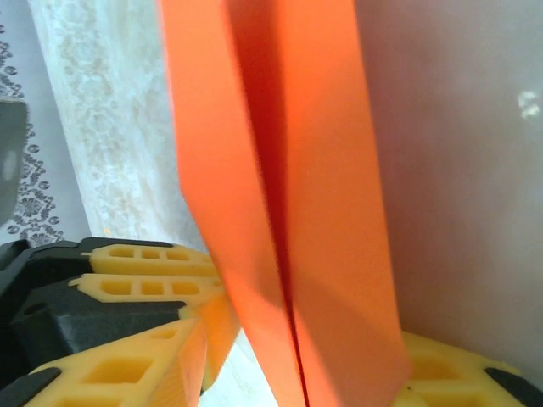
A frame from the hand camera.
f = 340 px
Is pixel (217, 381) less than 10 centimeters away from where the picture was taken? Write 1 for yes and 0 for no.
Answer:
0
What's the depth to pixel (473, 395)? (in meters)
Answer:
Around 0.056 meters
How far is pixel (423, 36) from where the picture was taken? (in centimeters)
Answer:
Around 6.6 centimeters
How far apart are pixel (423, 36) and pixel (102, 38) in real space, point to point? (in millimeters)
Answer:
Around 239 millimeters
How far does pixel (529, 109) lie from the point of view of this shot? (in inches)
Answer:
Around 2.2 inches
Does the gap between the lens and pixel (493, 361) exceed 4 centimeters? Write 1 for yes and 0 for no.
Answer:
1
